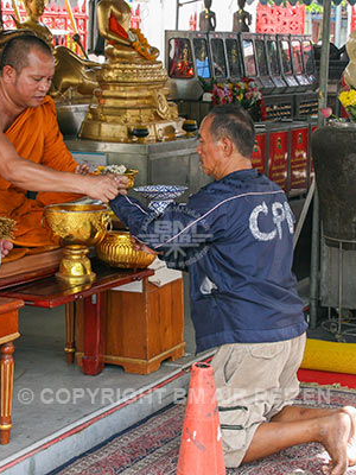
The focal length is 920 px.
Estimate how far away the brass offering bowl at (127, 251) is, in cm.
399.6
